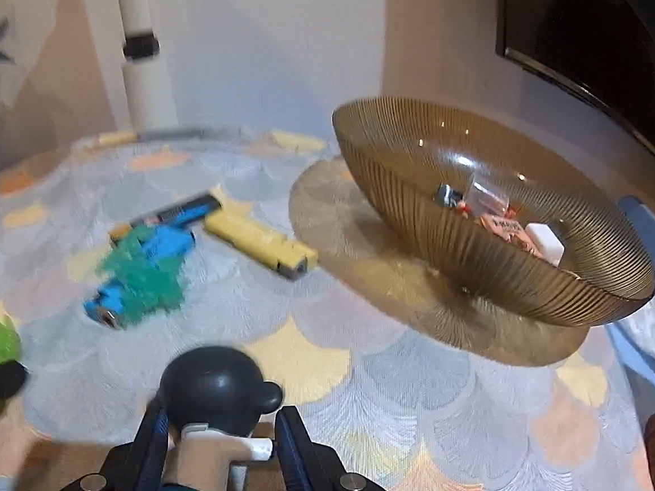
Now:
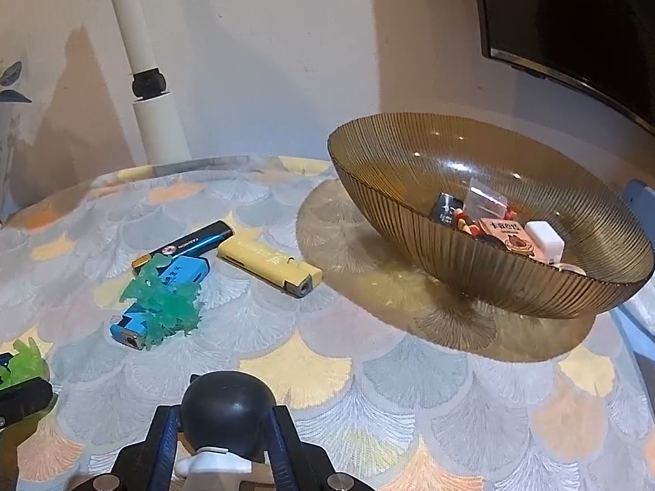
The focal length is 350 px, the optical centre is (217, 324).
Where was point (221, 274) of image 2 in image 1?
[207, 250]
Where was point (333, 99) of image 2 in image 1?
[333, 79]
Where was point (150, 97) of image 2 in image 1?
[141, 61]
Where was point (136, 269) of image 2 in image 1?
[114, 240]
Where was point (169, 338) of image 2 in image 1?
[149, 318]
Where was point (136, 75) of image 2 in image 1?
[129, 39]
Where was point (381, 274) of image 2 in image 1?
[379, 261]
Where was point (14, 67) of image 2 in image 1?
[0, 24]
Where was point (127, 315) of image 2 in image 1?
[103, 291]
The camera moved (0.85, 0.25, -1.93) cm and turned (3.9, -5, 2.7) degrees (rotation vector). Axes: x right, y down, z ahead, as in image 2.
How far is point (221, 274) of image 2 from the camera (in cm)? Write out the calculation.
Match in image 1: (207, 250)
Lens distortion: small
Corrected for the turn = (207, 250) rotated by (-3.9, 5, -2.7) degrees = (235, 274)
Shift in x = 235 − 221 = 14 px
Pixels from centre = 235 − 217 = 18 px
Depth = (focal length × move right − pixels from centre × move ahead) / shift = (350 × 0.85 − 18 × (-1.93)) / 14 = (297.5 − (-34.74)) / 14 = 332.24 / 14 = 23.7 cm
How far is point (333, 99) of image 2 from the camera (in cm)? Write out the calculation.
Match in image 1: (333, 79)
Lens distortion: too large to triangulate
Estimated depth ≈ 32.9 cm
